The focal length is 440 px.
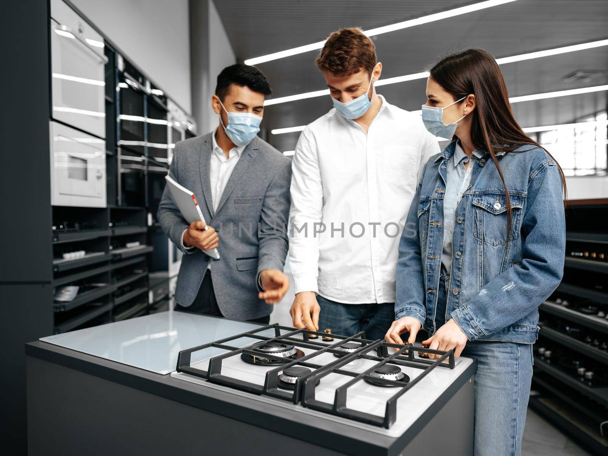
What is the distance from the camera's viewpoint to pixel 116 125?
262cm

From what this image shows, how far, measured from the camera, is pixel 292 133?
34.6ft

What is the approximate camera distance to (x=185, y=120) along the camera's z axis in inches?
177

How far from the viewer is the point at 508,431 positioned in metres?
1.04

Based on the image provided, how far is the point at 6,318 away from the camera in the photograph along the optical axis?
1.93 metres

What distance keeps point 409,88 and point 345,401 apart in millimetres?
8182

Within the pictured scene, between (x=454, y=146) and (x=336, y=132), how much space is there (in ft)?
1.49

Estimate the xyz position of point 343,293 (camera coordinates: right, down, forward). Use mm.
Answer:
(135, 224, 1509)

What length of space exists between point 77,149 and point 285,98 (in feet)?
22.4

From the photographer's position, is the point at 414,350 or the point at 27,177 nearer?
the point at 414,350

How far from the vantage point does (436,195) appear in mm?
1231

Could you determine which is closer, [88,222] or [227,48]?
[88,222]

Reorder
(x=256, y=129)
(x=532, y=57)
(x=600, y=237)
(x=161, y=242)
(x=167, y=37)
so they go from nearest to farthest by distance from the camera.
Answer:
(x=256, y=129), (x=600, y=237), (x=161, y=242), (x=167, y=37), (x=532, y=57)

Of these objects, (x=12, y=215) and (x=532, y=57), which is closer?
(x=12, y=215)

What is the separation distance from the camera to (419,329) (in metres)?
1.21

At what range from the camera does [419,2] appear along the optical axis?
17.0ft

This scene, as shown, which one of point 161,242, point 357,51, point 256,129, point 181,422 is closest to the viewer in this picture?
point 181,422

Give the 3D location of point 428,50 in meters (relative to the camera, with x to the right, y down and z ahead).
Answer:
(1.86, -2.65, 6.60)

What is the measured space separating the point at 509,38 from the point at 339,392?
255 inches

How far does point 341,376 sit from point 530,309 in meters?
0.49

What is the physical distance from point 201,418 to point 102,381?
34 cm

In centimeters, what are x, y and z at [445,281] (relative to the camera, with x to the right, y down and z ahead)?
(39, 15, 120)

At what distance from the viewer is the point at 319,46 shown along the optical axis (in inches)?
246
